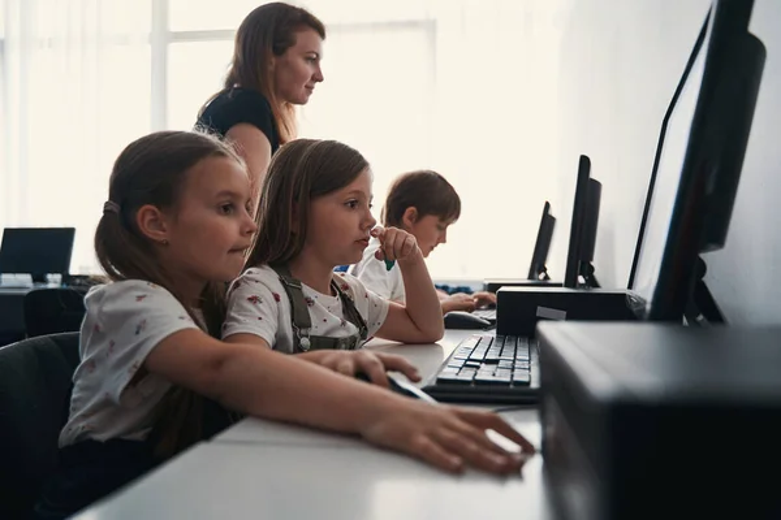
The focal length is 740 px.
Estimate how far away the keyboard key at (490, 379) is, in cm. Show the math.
Opposite edges: (474, 378), (510, 379)
Real size ≈ 3.9 cm
Size in the image = √((510 − 474)² + (379 − 378)²) = 36 px
Depth = focal length × real size / size in the image = 740 × 3.9 / 36 = 80.2 cm
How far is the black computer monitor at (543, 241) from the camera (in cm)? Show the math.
Opposite edges: (547, 201), (538, 280)
Real size ≈ 27.7 cm
Size in the image = √((547 − 538)² + (280 − 201)²) = 80 px
Depth = focal length × real size / size in the image = 740 × 27.7 / 80 = 256.2 cm
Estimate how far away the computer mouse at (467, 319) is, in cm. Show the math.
Opposite edges: (443, 320), (490, 322)
Real size ≈ 10.8 cm
Size in the image = √((490 − 443)² + (322 − 320)²) = 47 px
Depth = focal length × real size / size in the image = 740 × 10.8 / 47 = 170.0 cm
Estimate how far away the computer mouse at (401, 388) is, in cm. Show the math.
Opposite edges: (355, 374), (438, 402)
Real size ≈ 8.4 cm
Size in the image = √((438 − 355)² + (402 − 374)²) = 88 px
Depth = focal length × real size / size in the image = 740 × 8.4 / 88 = 70.6 cm
